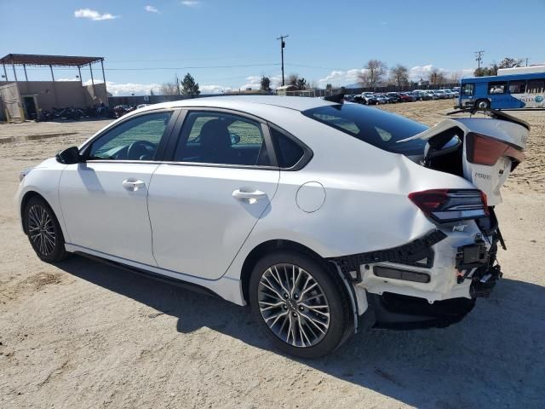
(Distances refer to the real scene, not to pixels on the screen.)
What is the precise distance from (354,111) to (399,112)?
33.1 m

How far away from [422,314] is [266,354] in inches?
43.4

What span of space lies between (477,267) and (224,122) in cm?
205

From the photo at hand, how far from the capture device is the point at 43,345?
10.6 ft

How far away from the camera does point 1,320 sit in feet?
11.8

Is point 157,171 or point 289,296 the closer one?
point 289,296

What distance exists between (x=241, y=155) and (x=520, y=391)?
2.31m

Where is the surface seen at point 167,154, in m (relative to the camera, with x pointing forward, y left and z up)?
(3.47, 0.84, 0.40)

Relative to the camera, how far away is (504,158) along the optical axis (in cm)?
269

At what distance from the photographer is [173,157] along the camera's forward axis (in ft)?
11.3

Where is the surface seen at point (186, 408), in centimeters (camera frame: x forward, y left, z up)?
(254, 50, -120)

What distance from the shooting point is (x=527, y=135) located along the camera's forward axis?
288 centimetres

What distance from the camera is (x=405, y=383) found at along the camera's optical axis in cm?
267

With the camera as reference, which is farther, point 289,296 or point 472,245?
point 289,296

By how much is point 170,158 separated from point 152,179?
21 centimetres

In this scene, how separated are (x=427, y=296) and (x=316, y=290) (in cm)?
66

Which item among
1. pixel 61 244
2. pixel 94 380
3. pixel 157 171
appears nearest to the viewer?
pixel 94 380

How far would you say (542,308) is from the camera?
3.43m

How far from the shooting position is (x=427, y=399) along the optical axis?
8.23ft

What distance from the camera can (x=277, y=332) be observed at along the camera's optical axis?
9.86 ft

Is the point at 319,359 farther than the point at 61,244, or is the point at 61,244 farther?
the point at 61,244

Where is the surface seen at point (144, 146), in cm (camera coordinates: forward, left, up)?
(382, 113, 52)

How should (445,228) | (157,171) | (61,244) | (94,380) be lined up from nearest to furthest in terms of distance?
(445,228), (94,380), (157,171), (61,244)
